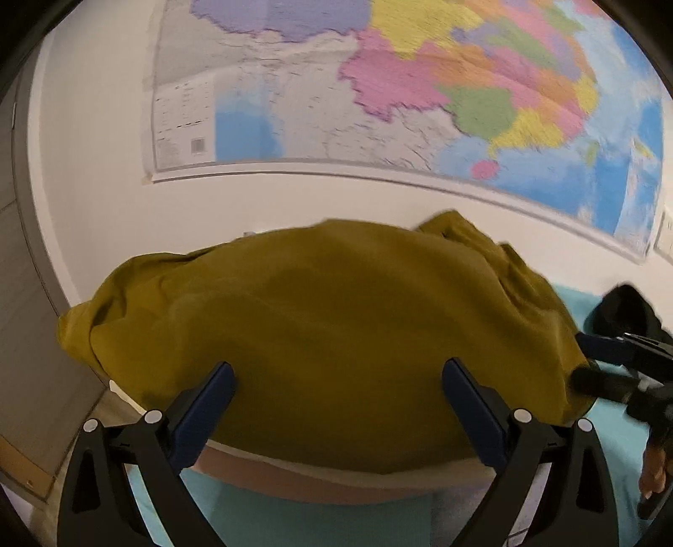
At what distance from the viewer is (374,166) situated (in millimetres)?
297

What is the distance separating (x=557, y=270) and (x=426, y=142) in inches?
11.86

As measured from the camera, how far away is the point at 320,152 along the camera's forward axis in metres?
0.297

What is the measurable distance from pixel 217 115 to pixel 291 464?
39.5 centimetres

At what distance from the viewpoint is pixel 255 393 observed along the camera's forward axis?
133mm

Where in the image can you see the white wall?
(97, 202)

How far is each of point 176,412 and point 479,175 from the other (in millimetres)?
362

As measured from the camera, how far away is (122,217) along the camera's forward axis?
0.404 meters

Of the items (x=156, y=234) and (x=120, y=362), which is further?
(x=156, y=234)

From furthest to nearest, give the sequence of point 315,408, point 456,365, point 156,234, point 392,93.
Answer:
point 156,234
point 392,93
point 315,408
point 456,365

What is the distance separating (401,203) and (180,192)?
352 mm

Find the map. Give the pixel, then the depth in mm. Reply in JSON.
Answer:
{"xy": [420, 84], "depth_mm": 217}

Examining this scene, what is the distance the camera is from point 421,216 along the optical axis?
32.5cm

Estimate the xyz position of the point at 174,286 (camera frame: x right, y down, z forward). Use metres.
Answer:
(-0.147, -0.004, 0.202)

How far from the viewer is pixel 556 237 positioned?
0.940ft

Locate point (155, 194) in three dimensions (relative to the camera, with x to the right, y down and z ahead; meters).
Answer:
(-0.327, -0.174, 0.362)

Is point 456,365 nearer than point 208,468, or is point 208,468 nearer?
point 456,365

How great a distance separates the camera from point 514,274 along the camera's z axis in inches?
8.15

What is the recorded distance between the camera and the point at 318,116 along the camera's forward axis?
0.265 metres
